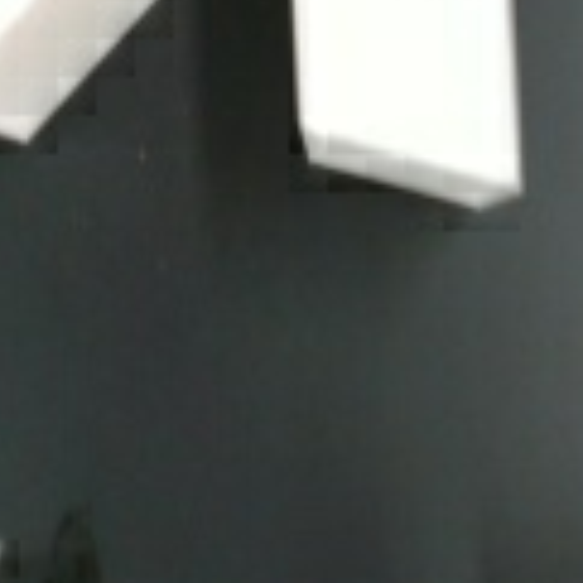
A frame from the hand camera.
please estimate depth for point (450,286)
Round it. 15cm
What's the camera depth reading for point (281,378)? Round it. 15cm
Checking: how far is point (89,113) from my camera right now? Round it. 15cm
